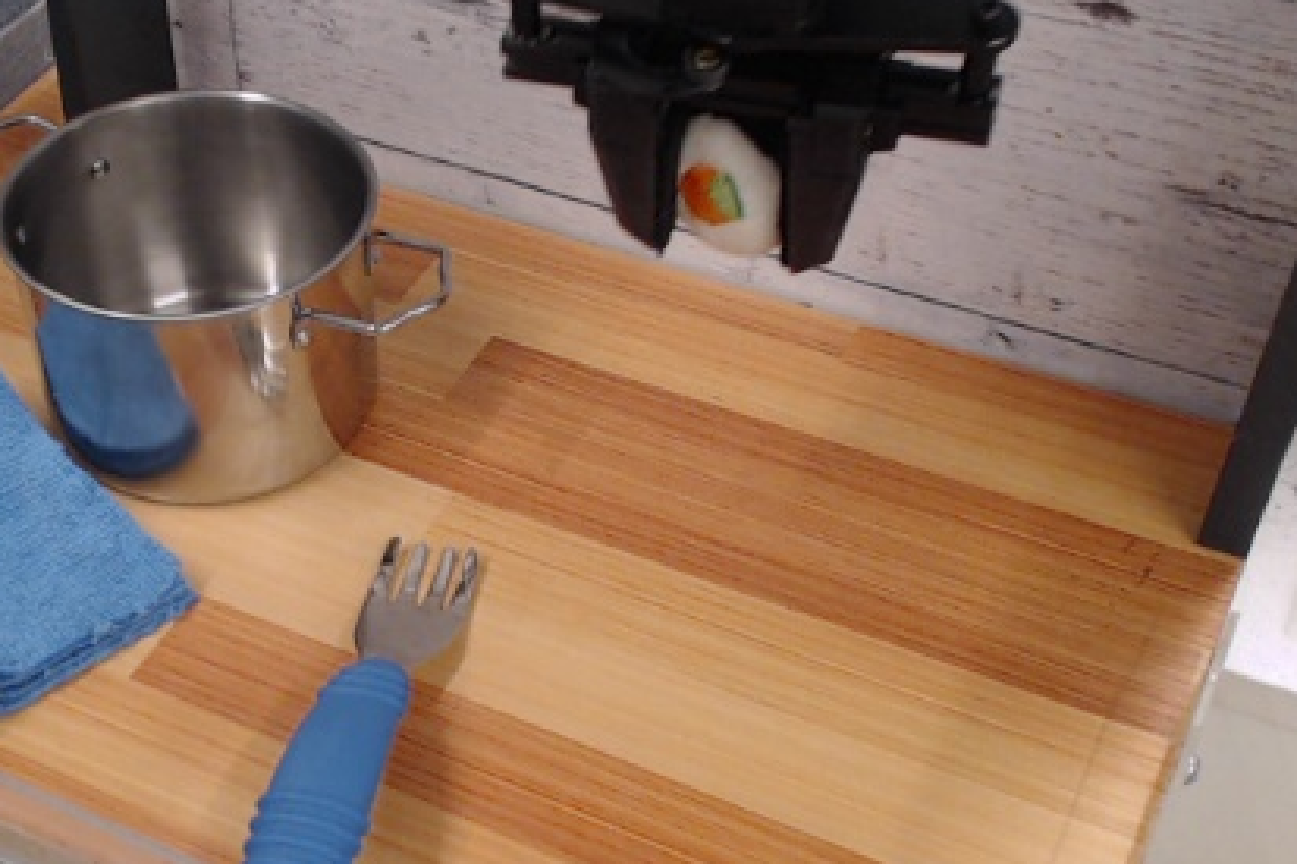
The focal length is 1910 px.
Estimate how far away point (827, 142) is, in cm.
37.7
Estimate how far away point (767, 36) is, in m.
0.363
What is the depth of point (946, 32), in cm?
35.9
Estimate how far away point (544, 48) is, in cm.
39.3
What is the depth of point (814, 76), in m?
0.381
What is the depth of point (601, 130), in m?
0.394
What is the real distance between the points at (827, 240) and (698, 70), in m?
0.046
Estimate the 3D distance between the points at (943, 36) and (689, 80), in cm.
5.3
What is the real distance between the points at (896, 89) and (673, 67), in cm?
4.4
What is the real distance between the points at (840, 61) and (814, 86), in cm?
0.8
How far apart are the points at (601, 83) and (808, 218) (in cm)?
5.3
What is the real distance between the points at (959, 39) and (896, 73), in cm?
2.3
